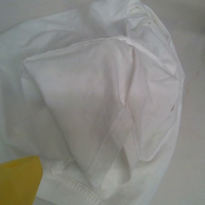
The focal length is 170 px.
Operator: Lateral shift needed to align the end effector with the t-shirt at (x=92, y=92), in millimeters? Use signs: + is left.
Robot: 37
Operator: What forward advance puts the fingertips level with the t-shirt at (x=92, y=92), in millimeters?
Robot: 106
